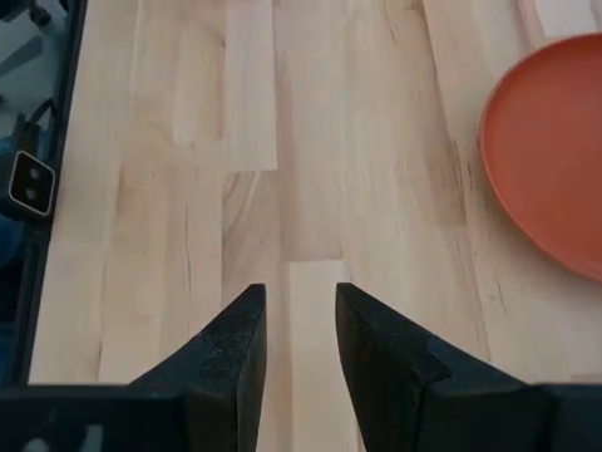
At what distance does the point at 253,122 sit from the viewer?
0.351 meters

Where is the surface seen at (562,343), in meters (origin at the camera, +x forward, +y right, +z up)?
(0.283, 0.172, -0.078)

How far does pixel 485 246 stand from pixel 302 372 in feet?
0.523

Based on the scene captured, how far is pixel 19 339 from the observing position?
29.5cm

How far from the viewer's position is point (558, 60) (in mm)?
332

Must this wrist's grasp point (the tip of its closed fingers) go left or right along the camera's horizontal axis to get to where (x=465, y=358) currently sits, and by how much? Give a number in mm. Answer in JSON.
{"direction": "right", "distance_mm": 26}

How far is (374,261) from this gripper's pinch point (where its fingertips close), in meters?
0.203

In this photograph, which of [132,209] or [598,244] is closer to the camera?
[598,244]

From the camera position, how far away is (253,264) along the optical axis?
0.309 meters

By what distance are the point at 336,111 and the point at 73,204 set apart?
0.238m

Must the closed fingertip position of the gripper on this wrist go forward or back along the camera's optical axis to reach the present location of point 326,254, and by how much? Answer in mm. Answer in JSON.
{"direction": "forward", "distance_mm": 200}

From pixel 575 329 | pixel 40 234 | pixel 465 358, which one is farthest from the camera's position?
pixel 40 234

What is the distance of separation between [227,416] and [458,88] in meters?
0.358

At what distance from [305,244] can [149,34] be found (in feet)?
0.869

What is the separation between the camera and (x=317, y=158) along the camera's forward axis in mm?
336

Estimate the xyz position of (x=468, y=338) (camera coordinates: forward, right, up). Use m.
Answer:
(0.286, 0.113, -0.076)

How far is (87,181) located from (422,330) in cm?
33.8

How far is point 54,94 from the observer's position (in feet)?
1.230

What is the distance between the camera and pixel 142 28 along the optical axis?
0.394 meters

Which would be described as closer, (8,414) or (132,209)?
(8,414)

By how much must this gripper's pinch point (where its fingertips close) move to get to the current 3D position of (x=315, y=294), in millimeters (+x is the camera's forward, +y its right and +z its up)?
(190, 8, -31)

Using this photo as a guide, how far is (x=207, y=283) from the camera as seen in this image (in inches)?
12.02

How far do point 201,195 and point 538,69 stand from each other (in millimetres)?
281

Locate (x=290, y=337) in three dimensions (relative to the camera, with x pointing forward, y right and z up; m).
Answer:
(0.290, -0.008, -0.079)

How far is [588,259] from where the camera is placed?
11.41 inches

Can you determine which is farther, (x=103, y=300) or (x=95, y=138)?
(x=95, y=138)

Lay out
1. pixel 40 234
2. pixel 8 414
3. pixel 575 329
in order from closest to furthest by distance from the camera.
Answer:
pixel 8 414, pixel 575 329, pixel 40 234
